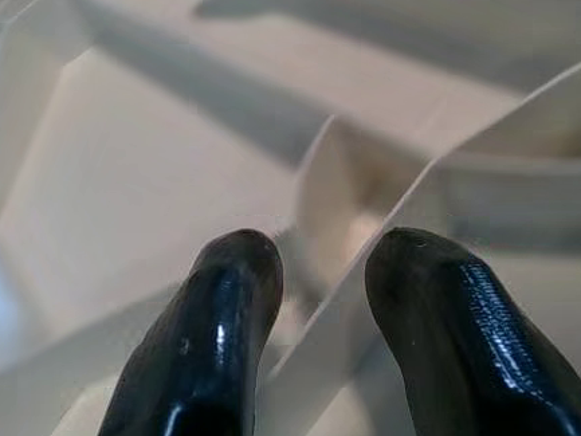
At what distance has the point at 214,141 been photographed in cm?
16.0

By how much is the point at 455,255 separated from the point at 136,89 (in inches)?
5.74

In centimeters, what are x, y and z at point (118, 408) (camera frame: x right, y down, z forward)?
(-2.0, 2.2, 6.3)

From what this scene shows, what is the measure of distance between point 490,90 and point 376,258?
0.192ft

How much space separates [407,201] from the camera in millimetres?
108

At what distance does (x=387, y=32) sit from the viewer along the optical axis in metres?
0.146

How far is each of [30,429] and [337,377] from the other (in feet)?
0.254

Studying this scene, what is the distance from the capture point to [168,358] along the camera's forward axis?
0.210 ft

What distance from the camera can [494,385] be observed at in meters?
0.062

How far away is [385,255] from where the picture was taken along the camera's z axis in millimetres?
92

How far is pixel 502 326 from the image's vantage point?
0.066m

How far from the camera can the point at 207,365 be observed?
0.064 meters

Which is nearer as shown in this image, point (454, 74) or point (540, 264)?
point (540, 264)

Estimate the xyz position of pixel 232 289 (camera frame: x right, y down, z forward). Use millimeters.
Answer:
(-8, 10, 76)

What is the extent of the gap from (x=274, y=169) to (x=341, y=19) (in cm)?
5.0

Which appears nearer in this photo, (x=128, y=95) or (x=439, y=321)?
(x=439, y=321)

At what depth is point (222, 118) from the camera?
0.528ft

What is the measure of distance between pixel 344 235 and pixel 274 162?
0.120 feet

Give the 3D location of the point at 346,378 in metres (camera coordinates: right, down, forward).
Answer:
(0.011, 0.032, 0.110)

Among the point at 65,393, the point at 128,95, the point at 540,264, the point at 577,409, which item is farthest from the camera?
the point at 128,95

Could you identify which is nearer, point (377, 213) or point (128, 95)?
point (377, 213)

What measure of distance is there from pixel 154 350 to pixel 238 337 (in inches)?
0.41

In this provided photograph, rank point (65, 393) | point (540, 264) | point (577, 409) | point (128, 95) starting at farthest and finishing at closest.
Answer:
point (128, 95) > point (65, 393) > point (540, 264) > point (577, 409)
